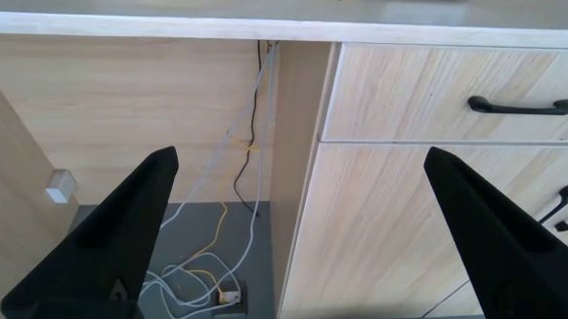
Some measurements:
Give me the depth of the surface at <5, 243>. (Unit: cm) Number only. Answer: 88.8
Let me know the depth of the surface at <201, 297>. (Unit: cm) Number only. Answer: 106.3
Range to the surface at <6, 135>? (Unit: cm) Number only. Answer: 90.4
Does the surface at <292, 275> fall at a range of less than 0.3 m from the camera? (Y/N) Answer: N
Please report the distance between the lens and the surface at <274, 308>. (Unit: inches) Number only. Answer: 41.7
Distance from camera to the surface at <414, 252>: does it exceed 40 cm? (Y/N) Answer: Y
